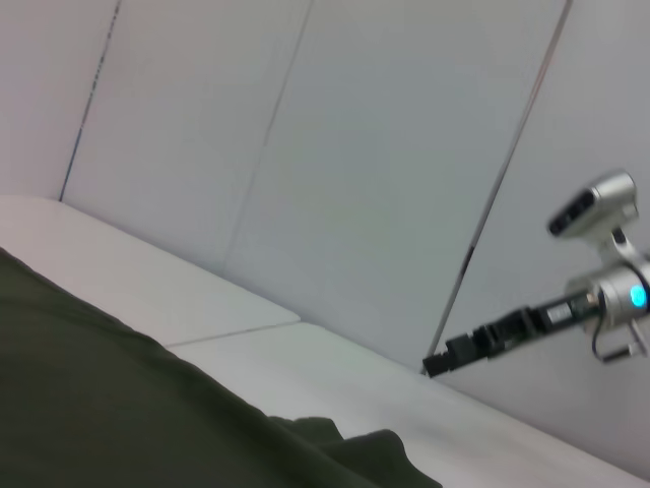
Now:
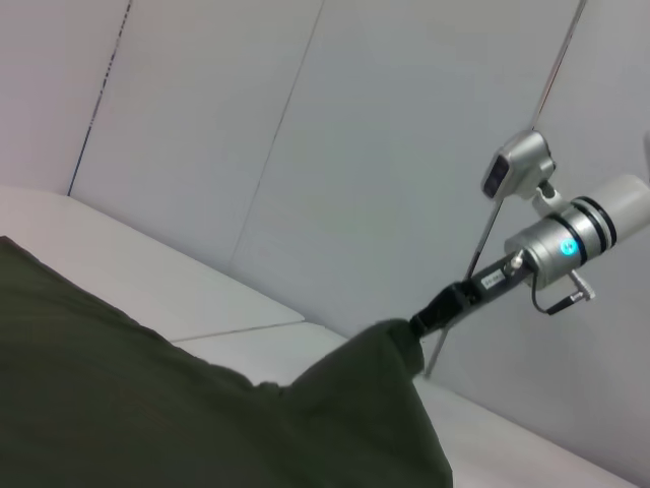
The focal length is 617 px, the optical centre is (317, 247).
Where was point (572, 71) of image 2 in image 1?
[561, 67]
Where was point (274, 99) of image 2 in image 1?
[265, 99]
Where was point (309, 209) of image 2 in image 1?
[302, 209]
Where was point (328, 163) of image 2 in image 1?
[320, 162]
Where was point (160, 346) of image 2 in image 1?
[156, 352]
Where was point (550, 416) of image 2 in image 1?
[546, 410]
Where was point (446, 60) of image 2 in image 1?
[436, 57]
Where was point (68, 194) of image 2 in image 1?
[60, 199]
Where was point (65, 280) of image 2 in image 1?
[59, 287]
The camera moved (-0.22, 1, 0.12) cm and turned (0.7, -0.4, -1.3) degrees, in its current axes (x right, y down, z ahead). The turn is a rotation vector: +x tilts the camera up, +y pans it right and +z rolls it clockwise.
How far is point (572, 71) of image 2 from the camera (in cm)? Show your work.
Match in image 1: (561, 67)
Lens distortion: small
Corrected for the turn = (561, 67) rotated by (-0.7, 0.4, 1.3) degrees = (569, 80)
Shift in y = 80 - 71 = 9 px, too small to triangulate
Depth: about 78.7 cm
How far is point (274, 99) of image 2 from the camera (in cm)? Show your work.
Match in image 1: (265, 99)
Lens distortion: small
Corrected for the turn = (265, 99) rotated by (-0.7, 0.4, 1.3) degrees = (273, 106)
Shift in y = 106 - 99 = 7 px, too small to triangulate
Depth: about 94.9 cm
